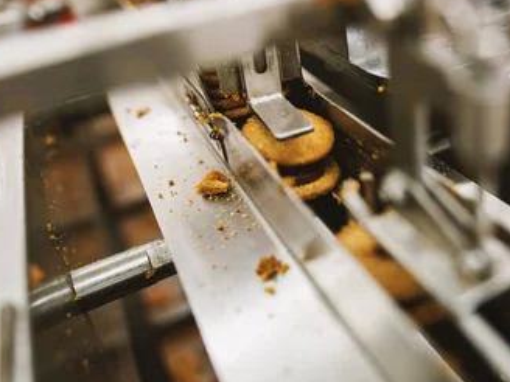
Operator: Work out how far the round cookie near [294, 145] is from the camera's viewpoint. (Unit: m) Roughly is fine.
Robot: About 0.39 m.
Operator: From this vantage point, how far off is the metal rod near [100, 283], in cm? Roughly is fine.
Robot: About 37 cm.
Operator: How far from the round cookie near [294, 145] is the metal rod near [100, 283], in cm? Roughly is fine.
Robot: About 14 cm.
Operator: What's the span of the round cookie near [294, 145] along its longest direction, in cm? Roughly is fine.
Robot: About 6 cm.
